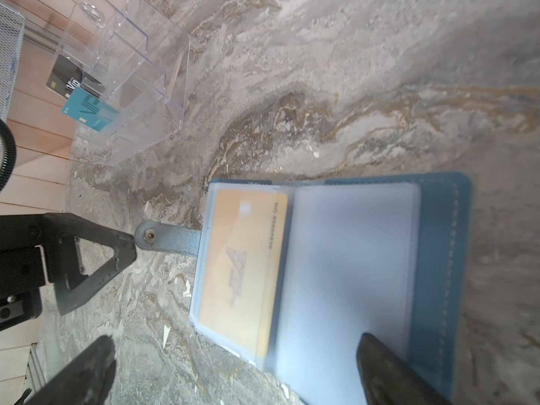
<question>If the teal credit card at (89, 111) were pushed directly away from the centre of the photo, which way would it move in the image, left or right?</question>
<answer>left</answer>
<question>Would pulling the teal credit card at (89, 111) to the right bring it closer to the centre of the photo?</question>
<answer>yes</answer>
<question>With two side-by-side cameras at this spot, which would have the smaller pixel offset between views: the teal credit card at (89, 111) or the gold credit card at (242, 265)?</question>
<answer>the teal credit card</answer>
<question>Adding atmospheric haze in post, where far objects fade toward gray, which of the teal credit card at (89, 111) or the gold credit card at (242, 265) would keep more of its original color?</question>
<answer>the gold credit card</answer>
